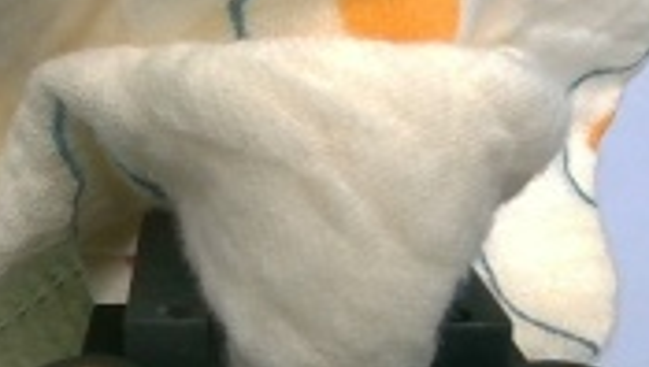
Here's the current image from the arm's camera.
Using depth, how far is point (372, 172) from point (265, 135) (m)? 0.011
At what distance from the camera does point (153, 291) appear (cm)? 8.4
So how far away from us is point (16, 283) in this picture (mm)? 345
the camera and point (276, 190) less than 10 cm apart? yes
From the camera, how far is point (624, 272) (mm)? 399
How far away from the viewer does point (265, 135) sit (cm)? 7.9
